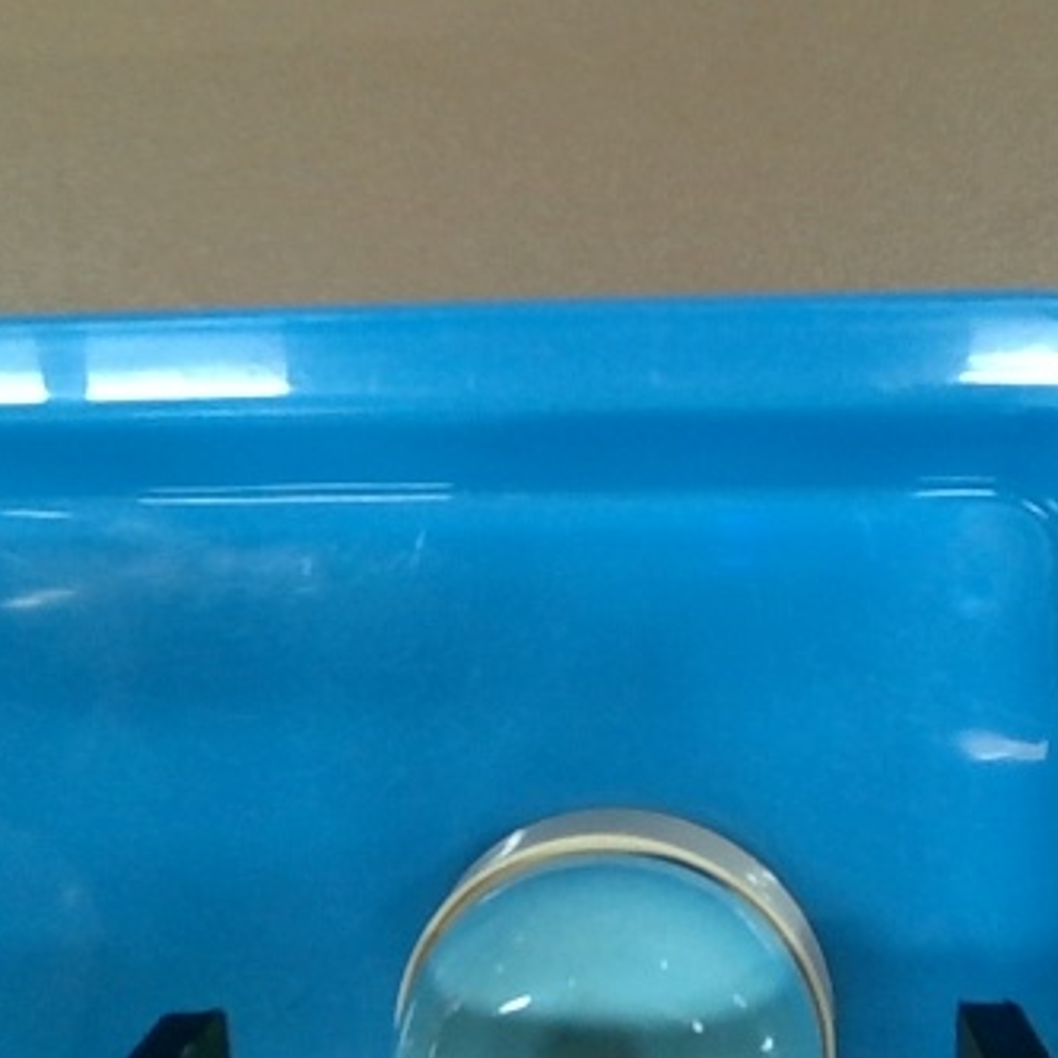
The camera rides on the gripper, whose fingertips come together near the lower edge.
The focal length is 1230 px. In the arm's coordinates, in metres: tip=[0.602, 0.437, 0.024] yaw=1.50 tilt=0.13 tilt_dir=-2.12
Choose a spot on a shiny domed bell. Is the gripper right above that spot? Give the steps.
Shiny domed bell: pixel (617, 1053)
Going straight down, the gripper lands at: (593, 1027)
Gap right in the picture ≈ 0.005 m
Gap up in the picture ≈ 0.001 m
Picture right, in the arm's axes = (cos(yaw), sin(yaw)) = (cos(1.50), sin(1.50)) = (0.071, 0.997)
Picture up, in the arm's axes = (-sin(yaw), cos(yaw)) = (-0.997, 0.071)
Move = gap right · picture right + gap up · picture up = 0.005 · (0.071, 0.997) + 0.001 · (-0.997, 0.071) = (-0.001, 0.005) m
New position = tip + move = (0.602, 0.437) + (-0.001, 0.005) = (0.601, 0.442) m
Distance to move = √((-0.001)² + 0.005²) = 0.005 m
Lined up (within 0.02 m)? 0.005 < 0.02, so yes
